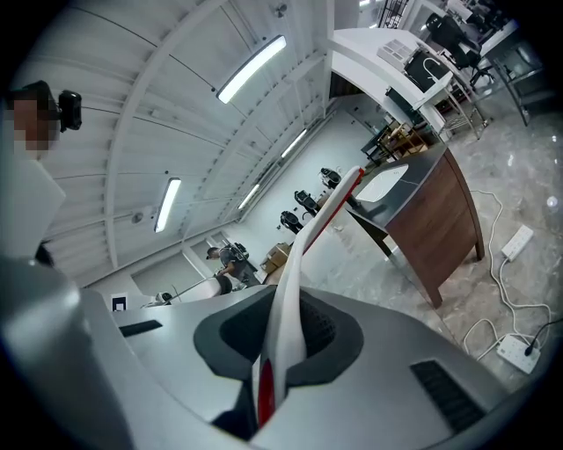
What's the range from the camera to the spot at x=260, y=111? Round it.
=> From the lens, the spot at x=260, y=111 is about 83 inches away.
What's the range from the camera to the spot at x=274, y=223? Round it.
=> From the lens, the spot at x=274, y=223 is about 221 inches away.
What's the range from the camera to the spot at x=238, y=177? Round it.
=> From the lens, the spot at x=238, y=177 is about 152 inches away.
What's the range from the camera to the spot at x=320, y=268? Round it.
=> From the lens, the spot at x=320, y=268 is about 76 inches away.
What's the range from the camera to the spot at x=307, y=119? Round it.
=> From the lens, the spot at x=307, y=119 is about 150 inches away.
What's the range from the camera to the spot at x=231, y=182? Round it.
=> From the lens, the spot at x=231, y=182 is about 147 inches away.
